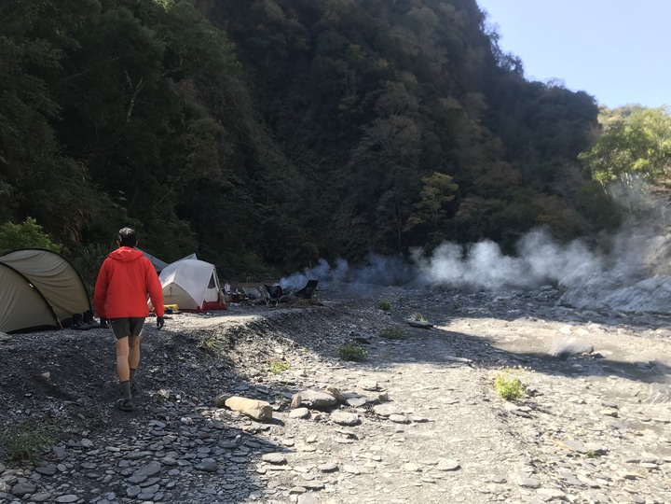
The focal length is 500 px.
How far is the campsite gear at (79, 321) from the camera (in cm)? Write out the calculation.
Edges: (71, 322), (91, 322)
True size ≈ 34.0 cm
Size in pixels = 91 − 71 = 20 px
Distance from the camera = focal length × true size / size in pixels = 500 × 34.0 / 20 = 850.0 cm
